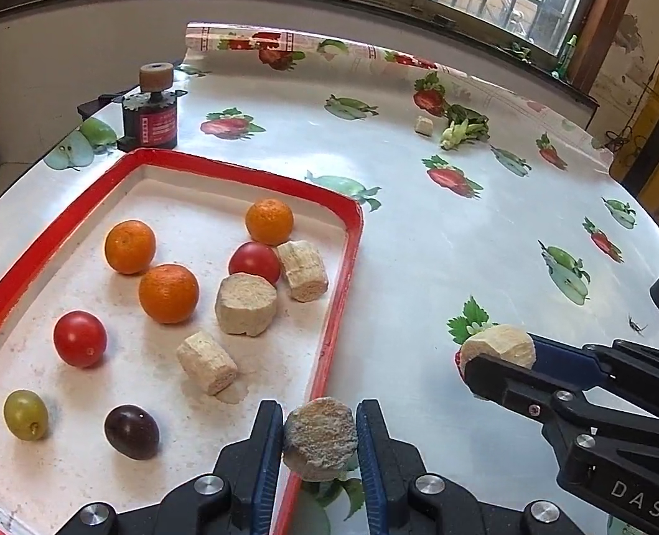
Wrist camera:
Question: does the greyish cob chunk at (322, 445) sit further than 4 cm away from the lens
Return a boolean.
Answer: true

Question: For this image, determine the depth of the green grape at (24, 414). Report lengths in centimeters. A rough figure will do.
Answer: 13 cm

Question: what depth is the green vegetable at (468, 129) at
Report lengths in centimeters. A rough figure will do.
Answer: 54 cm

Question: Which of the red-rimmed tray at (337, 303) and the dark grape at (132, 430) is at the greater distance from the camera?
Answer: the red-rimmed tray

